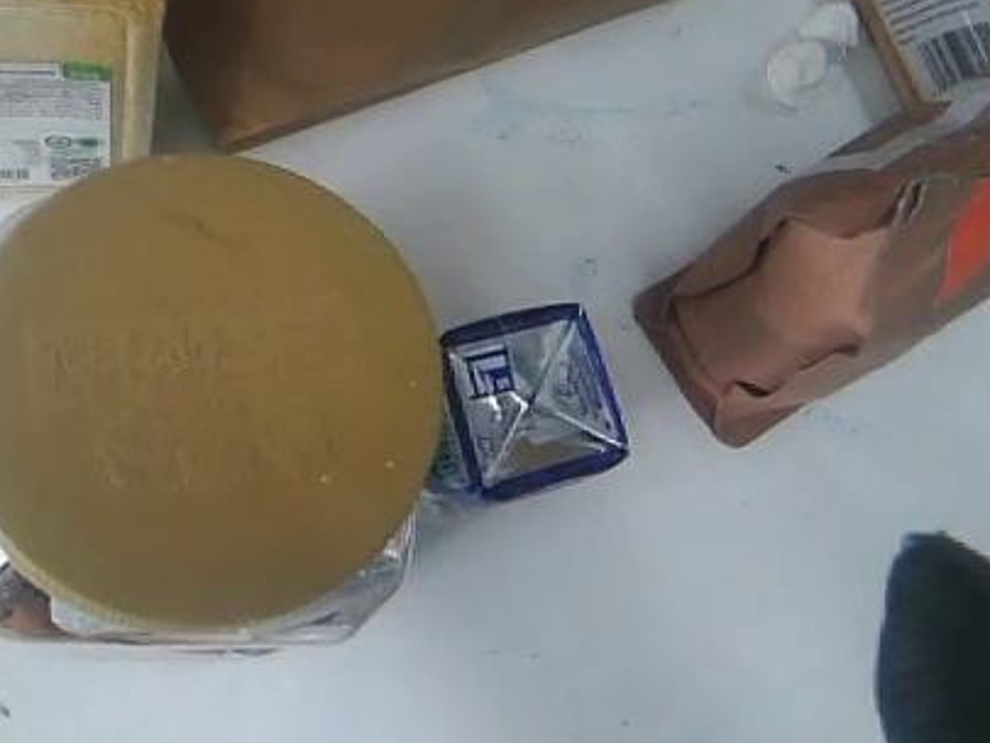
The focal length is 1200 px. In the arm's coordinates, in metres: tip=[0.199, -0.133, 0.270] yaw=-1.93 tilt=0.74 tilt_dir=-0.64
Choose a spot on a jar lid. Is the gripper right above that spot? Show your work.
Jar lid: pixel (196, 384)
Spot straight below the gripper: (208, 695)
Error right in the image ≈ -0.019 m
Error up in the image ≈ 0.051 m
Image right, in the arm's axes = (cos(yaw), sin(yaw)) = (cos(-1.93), sin(-1.93)) = (-0.352, -0.936)
Image up, in the arm's axes = (-sin(yaw), cos(yaw)) = (0.936, -0.352)
Move = error right · image right + error up · image up = -0.019 · (-0.352, -0.936) + 0.051 · (0.936, -0.352) = (0.054, 0.000) m
Target = tip + move = (0.199, -0.133) + (0.054, 0.000) = (0.253, -0.133) m
Length of the move = √(0.054² + 0.000²) = 0.054 m
Lined up (within 0.02 m)? 0.054 ≥ 0.02, so no
